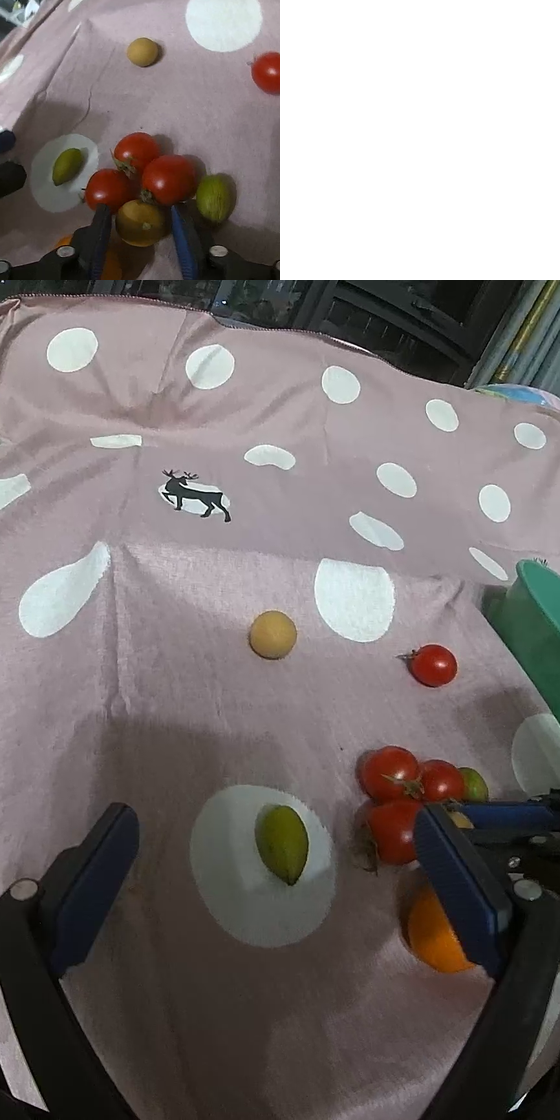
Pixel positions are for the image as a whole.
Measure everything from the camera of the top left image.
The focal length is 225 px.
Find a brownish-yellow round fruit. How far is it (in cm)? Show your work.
Location: (140, 224)
Edge pixels: (120, 236), (161, 210)
Size in the image = √((161 − 120)² + (236 − 210)²) = 49 px
True size ≈ 2.5 cm
Distance from the camera = focal length × true size ÷ size in the image = 225 × 2.5 ÷ 49 = 11.5 cm
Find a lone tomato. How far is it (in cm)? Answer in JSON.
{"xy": [273, 73], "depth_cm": 11.5}
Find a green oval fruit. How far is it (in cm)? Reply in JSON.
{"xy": [215, 197], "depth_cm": 10.7}
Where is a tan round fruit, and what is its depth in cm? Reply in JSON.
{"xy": [142, 52], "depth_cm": 17.9}
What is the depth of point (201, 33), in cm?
17.1
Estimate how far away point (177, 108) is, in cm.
15.9
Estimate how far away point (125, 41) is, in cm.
21.2
